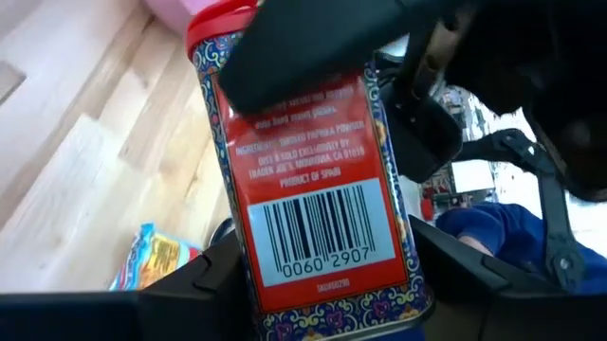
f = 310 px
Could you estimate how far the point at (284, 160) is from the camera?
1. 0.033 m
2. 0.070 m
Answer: 2.
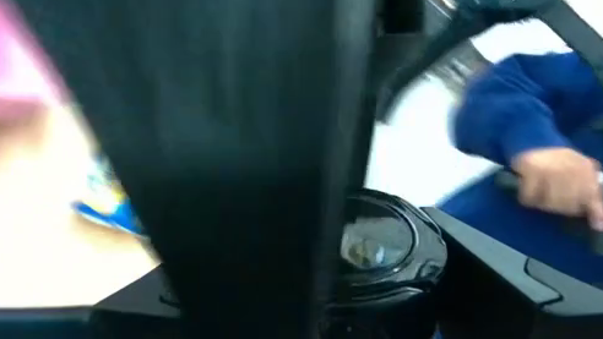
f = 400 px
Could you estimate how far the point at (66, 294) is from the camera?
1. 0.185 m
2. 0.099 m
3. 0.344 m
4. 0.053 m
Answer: 3.
